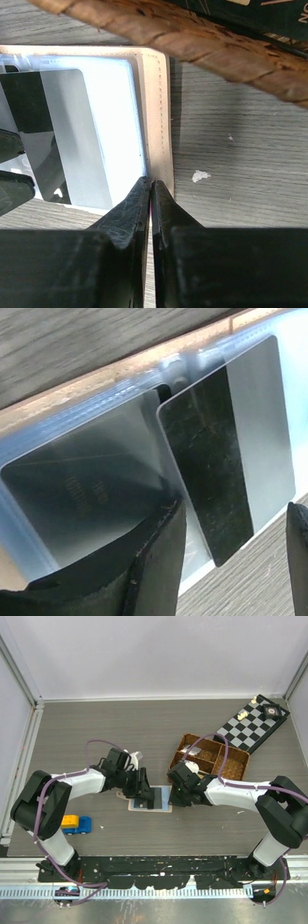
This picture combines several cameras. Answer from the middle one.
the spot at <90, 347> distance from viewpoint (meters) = 0.12
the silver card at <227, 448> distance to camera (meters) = 0.15
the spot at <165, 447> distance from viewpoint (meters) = 0.14
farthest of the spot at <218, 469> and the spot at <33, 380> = spot at <218, 469>
